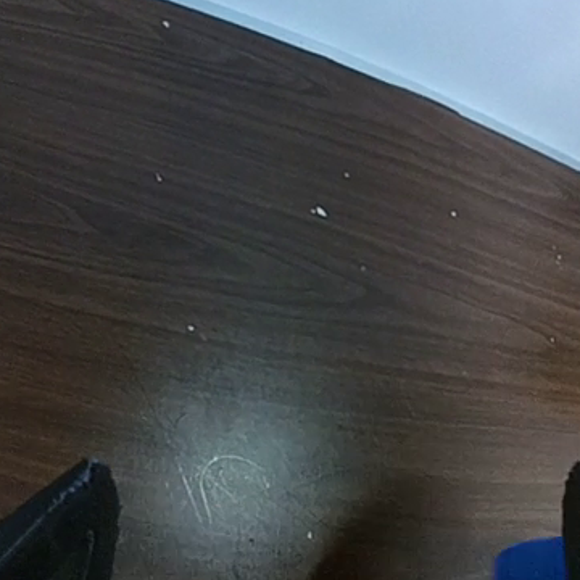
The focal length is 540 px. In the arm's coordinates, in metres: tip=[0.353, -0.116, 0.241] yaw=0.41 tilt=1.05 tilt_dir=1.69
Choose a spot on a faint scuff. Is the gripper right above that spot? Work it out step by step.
Faint scuff: pixel (218, 479)
Spot straight below the gripper: (156, 502)
Gap right in the image ≈ 0.037 m
Gap up in the image ≈ 0.019 m
Image right, in the arm's axes = (cos(yaw), sin(yaw)) = (cos(0.41), sin(0.41)) = (0.917, 0.399)
Image up, in the arm's axes = (-sin(yaw), cos(yaw)) = (-0.399, 0.917)
Move = gap right × image right + gap up × image up = 0.037 × (0.917, 0.399) + 0.019 × (-0.399, 0.917) = (0.026, 0.032) m
Target = tip + move = (0.353, -0.116) + (0.026, 0.032) = (0.379, -0.084) m
Length of the move = √(0.026² + 0.032²) = 0.041 m
Lined up (within 0.02 m)? 0.041 ≥ 0.02, so no
